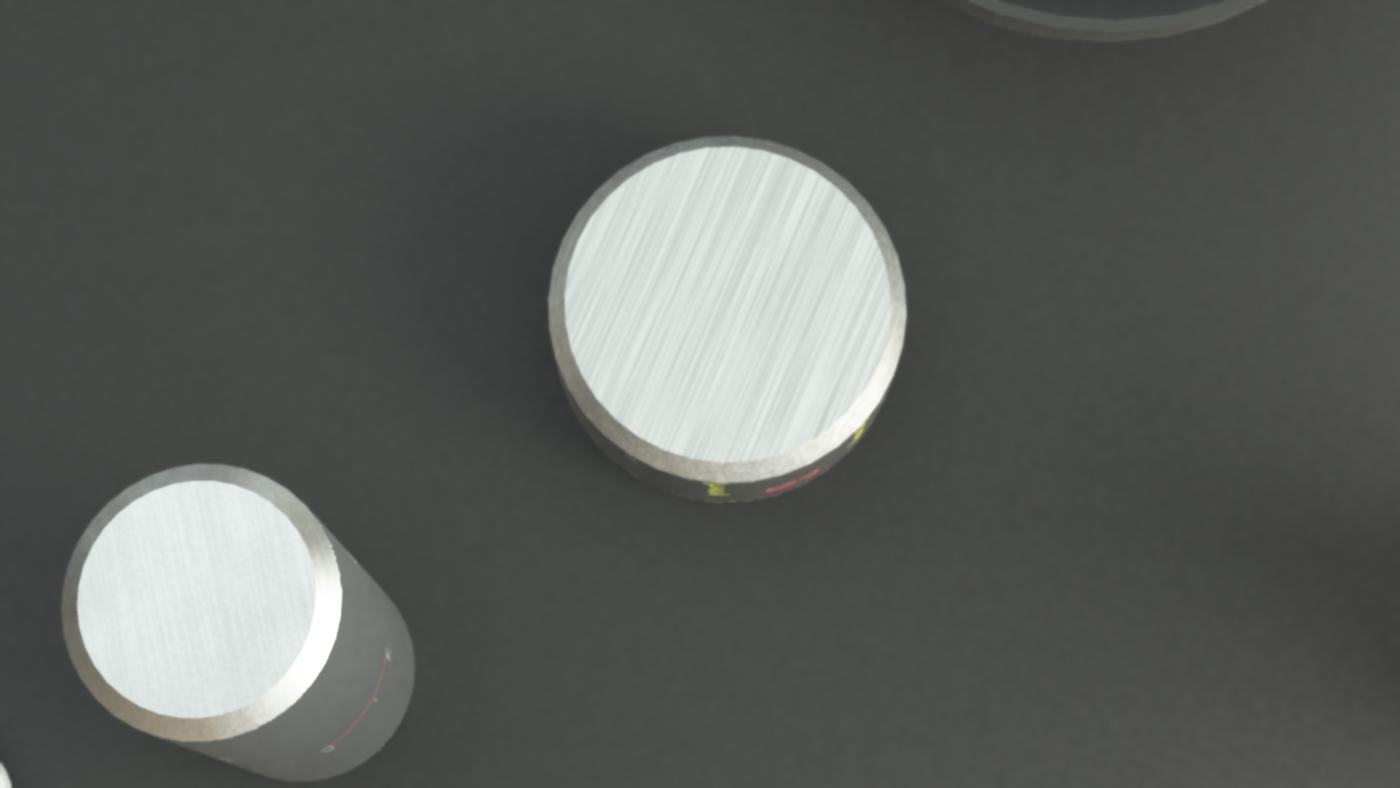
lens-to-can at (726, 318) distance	569 mm
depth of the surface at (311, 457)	597 mm
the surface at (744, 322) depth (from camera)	569 mm
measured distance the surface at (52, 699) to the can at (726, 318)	187 mm
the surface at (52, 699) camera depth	584 mm
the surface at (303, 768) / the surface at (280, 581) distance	97 mm
